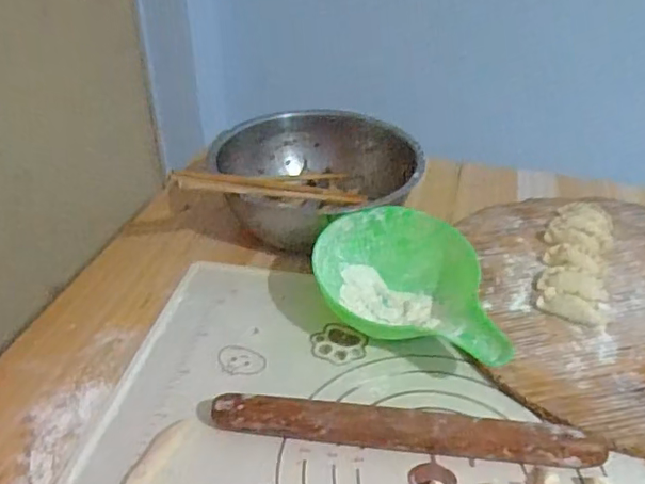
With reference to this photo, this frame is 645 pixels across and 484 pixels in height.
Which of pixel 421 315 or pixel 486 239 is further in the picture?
pixel 486 239

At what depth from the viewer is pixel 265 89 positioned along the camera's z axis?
118.2 centimetres

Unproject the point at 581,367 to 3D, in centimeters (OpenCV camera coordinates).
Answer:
(21.4, 10.3, 50.7)

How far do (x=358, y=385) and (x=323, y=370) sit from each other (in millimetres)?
34

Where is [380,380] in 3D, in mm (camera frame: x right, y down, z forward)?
(47, 113, 505)

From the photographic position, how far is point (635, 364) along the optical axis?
0.511 metres

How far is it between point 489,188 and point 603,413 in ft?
1.145

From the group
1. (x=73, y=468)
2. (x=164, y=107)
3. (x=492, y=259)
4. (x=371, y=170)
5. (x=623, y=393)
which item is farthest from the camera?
(x=164, y=107)

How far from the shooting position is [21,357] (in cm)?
52.6

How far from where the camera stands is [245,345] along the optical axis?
538 mm

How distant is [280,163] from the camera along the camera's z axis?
2.490 ft

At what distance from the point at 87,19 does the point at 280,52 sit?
37.8cm

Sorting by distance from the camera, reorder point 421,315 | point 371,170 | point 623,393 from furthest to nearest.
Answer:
point 371,170
point 421,315
point 623,393

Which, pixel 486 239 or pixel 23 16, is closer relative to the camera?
pixel 486 239

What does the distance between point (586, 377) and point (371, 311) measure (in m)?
0.189

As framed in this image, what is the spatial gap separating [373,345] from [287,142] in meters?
0.314

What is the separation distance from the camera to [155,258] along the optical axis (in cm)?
64.6

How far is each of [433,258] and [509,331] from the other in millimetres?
96

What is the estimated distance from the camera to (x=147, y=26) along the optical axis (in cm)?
112.7

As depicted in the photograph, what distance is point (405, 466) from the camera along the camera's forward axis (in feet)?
1.452

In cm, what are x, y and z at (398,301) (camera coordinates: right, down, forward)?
(7.1, 5.6, 58.0)

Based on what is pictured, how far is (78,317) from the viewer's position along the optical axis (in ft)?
1.886

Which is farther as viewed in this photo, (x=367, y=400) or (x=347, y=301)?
(x=347, y=301)
